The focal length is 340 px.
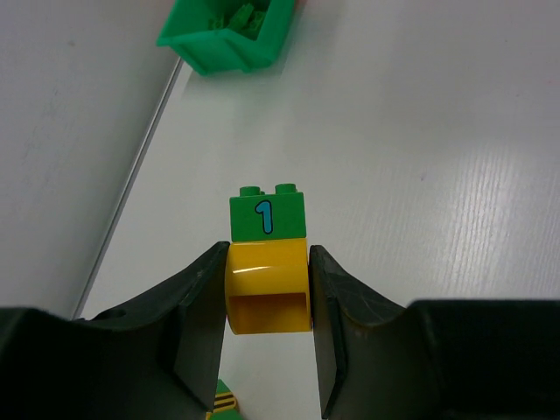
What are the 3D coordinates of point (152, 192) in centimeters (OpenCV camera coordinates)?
(-19.5, -3.2, 51.4)

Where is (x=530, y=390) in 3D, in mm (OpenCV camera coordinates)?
(21, 15, 29)

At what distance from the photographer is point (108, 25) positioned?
0.537 metres

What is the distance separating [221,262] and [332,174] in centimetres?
26.1

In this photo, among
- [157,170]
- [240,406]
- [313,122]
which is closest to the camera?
[240,406]

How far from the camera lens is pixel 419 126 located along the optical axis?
1.102 feet

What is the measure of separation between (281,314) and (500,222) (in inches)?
9.09

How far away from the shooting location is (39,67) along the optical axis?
0.473 meters

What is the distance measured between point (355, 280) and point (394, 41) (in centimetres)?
36.9

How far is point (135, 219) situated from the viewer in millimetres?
515

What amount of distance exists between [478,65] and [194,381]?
368 mm

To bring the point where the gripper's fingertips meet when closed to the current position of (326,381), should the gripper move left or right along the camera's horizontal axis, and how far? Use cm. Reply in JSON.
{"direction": "right", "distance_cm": 1.8}

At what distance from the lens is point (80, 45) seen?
0.510 meters

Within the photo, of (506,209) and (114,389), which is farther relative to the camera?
(506,209)

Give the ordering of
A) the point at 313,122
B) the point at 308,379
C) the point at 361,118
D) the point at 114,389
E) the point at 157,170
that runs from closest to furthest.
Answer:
the point at 114,389 < the point at 308,379 < the point at 361,118 < the point at 313,122 < the point at 157,170

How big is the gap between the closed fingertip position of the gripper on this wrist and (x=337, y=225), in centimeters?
20.8

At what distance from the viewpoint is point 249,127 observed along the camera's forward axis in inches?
17.87

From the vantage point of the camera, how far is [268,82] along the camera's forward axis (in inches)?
18.22

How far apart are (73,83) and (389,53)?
455mm

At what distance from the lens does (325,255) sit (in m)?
0.127

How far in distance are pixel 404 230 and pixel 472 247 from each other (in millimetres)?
57

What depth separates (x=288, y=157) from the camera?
16.02 inches

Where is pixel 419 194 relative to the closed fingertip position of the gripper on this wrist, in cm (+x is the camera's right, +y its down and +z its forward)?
(13.3, -3.5, 16.6)

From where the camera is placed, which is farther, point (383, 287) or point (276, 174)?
point (276, 174)

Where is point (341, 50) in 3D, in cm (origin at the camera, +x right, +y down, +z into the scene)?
(7.3, -20.1, 41.7)

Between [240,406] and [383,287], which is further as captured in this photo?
[240,406]

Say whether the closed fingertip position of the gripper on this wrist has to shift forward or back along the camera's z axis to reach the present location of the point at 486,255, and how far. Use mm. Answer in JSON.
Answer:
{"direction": "forward", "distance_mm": 125}
